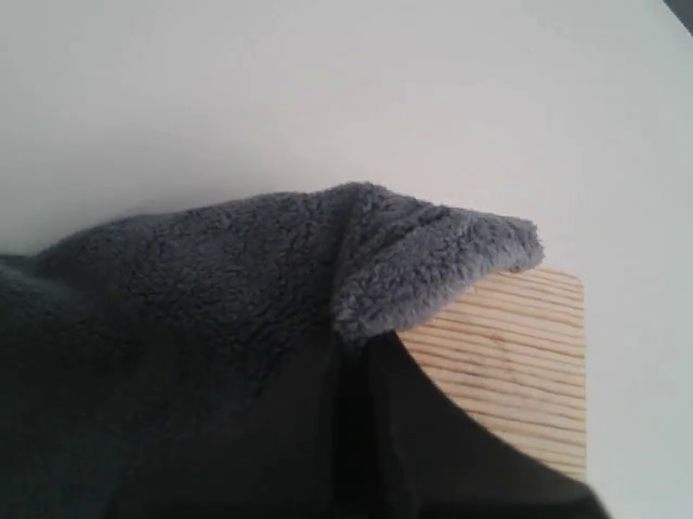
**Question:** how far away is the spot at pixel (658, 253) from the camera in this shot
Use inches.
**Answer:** About 9.8 inches.

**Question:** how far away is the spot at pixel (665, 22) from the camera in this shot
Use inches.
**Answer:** About 12.0 inches.

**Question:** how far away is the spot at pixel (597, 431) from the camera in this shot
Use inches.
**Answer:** About 8.4 inches.

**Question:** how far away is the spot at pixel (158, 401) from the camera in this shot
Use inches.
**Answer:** About 5.5 inches.

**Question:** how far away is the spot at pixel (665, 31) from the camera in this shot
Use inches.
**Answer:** About 11.9 inches.

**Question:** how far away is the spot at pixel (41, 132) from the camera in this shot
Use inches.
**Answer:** About 8.3 inches.

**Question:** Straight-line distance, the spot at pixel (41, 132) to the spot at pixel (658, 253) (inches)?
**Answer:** It's about 10.7 inches.

